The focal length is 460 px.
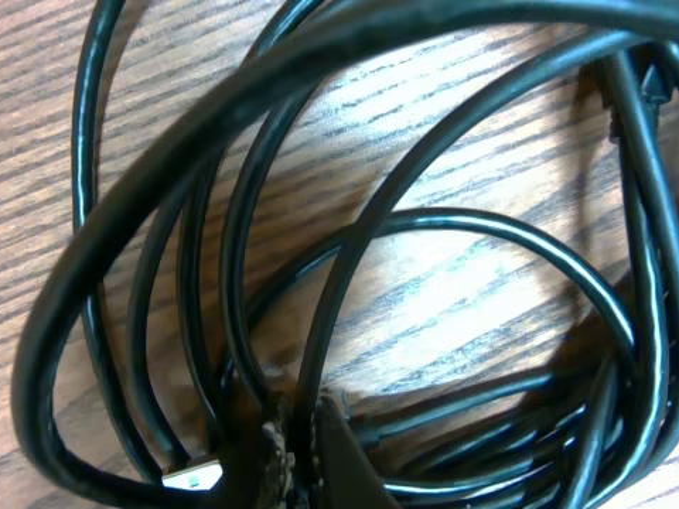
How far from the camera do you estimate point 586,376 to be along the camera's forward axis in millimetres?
115

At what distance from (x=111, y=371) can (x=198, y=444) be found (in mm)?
29

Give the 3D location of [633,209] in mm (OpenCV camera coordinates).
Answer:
(62, -9, 101)

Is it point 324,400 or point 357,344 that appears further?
point 357,344

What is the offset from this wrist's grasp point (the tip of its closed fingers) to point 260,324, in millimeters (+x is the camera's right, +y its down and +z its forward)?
(-12, -17, 17)

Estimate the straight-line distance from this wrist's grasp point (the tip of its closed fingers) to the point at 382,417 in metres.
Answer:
0.029

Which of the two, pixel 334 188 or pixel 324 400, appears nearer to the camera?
pixel 324 400

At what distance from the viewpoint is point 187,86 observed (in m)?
0.105

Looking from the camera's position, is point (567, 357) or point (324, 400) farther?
point (567, 357)

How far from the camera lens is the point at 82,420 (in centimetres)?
11.5

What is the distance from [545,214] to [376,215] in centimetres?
4.4

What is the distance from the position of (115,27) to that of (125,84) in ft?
0.042

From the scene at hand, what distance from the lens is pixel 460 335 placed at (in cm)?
11.7

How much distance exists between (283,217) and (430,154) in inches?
1.45

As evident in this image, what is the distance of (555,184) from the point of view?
11.4 centimetres

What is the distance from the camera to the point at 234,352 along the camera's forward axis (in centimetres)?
10.4

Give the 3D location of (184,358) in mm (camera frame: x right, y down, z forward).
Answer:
(-38, 26, 111)

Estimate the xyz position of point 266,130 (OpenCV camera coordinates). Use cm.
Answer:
(-1.6, -2.7, 9.9)

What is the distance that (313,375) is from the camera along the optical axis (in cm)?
9.8

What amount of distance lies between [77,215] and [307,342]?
62 mm

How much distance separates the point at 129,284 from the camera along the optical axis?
10.8 cm

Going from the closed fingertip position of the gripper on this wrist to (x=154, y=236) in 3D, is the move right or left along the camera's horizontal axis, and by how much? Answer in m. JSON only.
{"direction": "left", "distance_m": 0.034}

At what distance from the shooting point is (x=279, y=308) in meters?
0.111

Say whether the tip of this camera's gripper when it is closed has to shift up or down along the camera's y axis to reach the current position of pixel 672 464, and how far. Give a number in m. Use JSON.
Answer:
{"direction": "down", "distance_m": 0.021}

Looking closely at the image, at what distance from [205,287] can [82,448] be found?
57 mm
